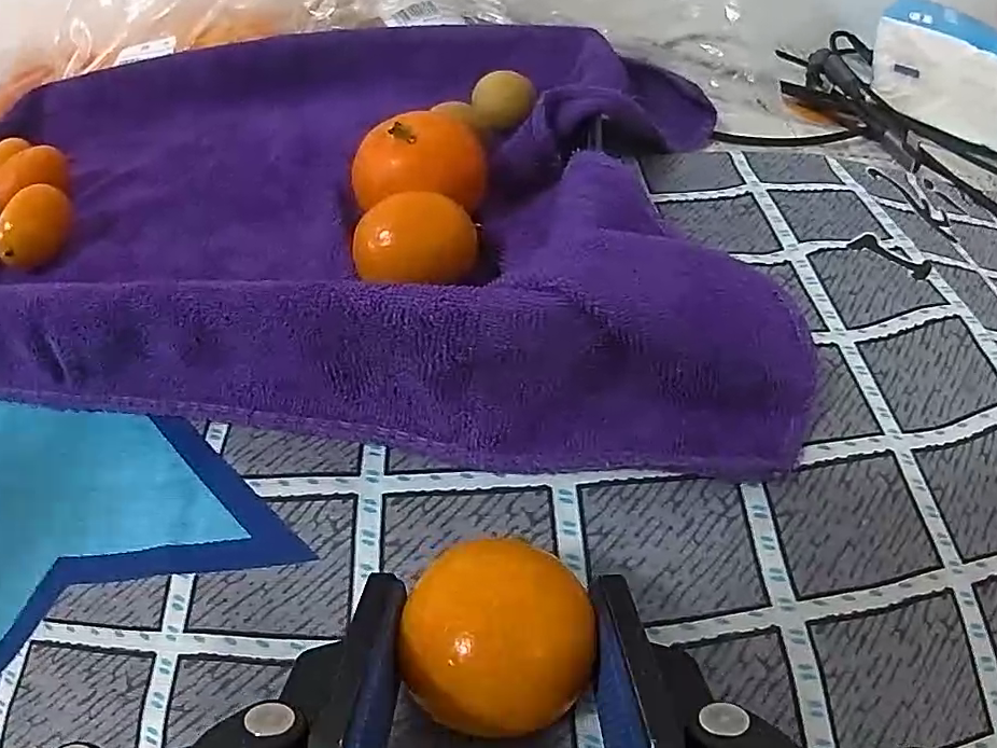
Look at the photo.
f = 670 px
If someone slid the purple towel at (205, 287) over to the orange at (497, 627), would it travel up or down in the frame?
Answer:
down
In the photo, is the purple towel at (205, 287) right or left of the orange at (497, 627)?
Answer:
left
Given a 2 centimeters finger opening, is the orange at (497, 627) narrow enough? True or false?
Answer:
False
